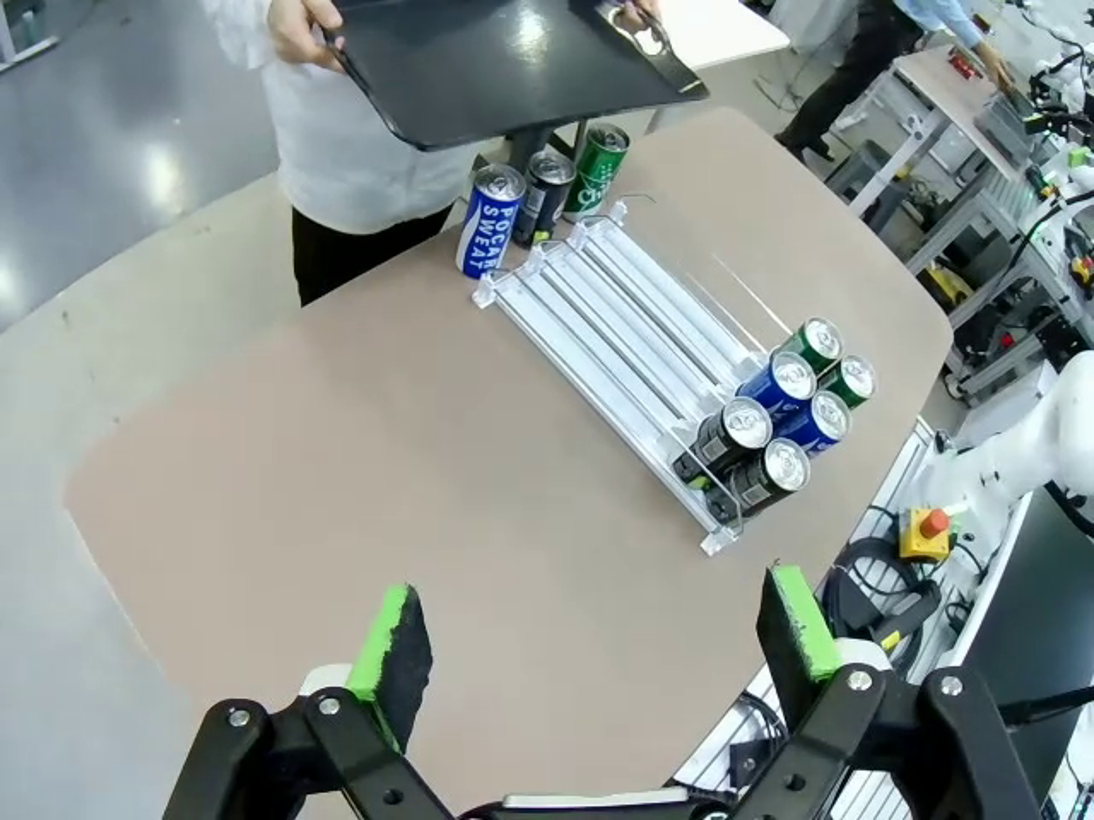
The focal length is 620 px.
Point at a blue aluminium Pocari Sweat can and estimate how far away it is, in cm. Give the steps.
Location: (783, 385)
Edge pixels: (764, 369), (801, 408)
Size in the image = sqrt((801 - 764)^2 + (408 - 369)^2) = 54 px
Actual size: about 5.2 cm
Depth = focal length * actual size / size in the image = 620 * 5.2 / 54 = 59.7 cm
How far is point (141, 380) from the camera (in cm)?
138.6
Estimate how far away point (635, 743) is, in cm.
51.9
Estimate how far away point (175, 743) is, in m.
1.061
